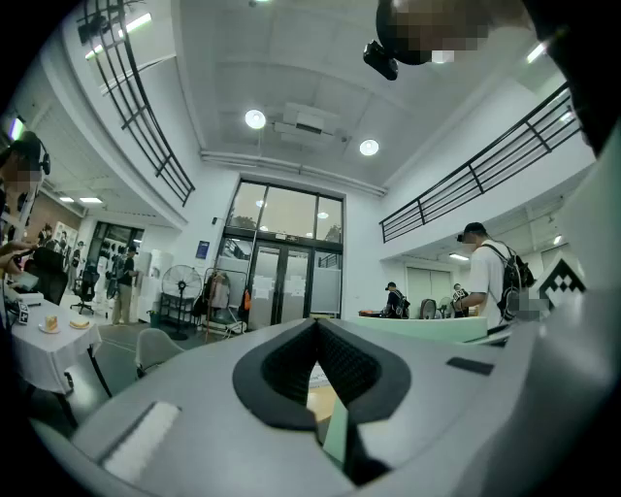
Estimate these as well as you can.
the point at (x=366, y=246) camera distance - 4.071 m
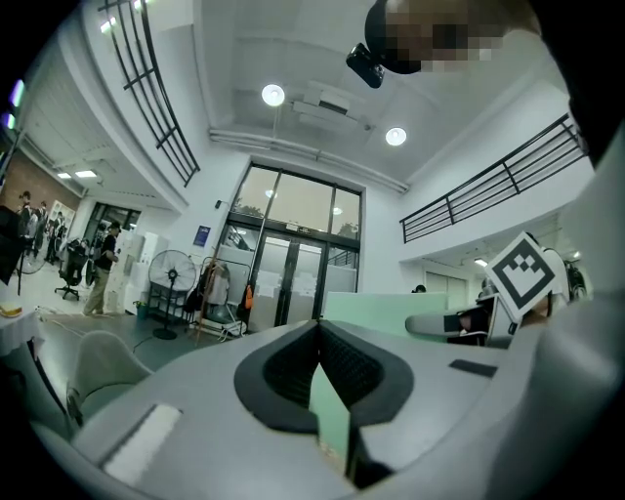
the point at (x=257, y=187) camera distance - 3.503 m
